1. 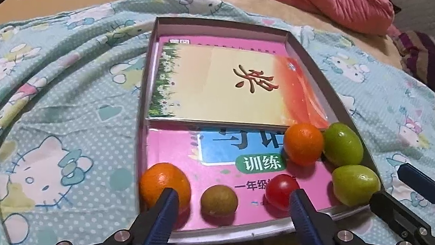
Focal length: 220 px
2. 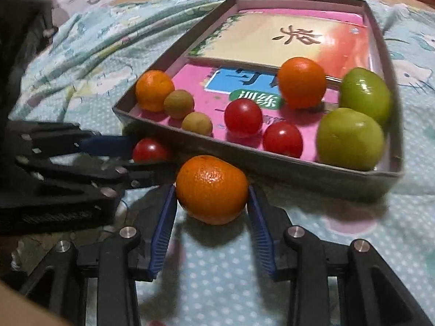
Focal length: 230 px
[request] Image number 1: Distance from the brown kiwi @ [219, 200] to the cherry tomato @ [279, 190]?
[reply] 4.9 cm
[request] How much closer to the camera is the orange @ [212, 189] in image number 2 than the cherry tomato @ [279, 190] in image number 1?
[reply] 5.7 cm
